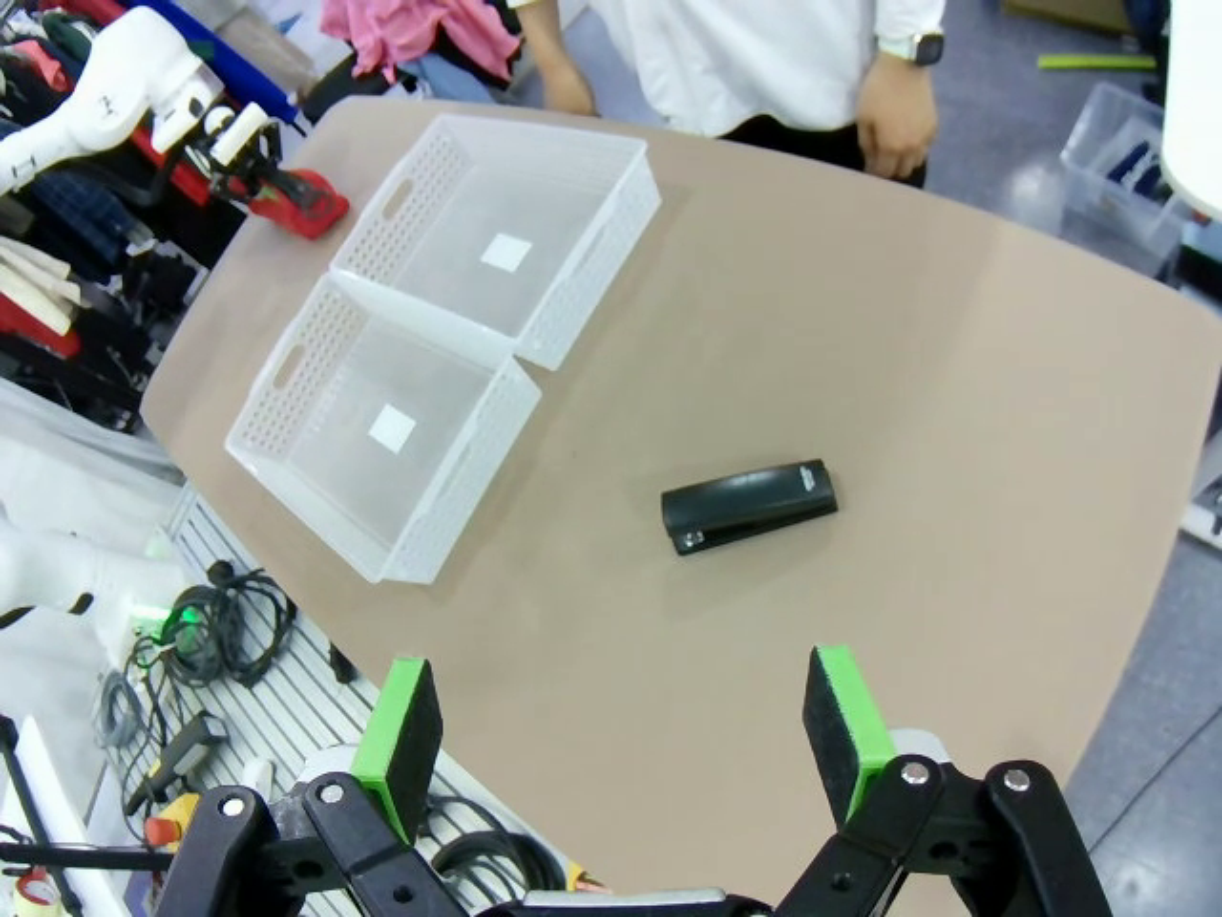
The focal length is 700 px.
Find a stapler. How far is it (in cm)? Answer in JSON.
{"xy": [749, 507], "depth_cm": 45.0}
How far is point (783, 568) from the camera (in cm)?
46.7
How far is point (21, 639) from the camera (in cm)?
154.6
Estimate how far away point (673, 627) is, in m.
0.484
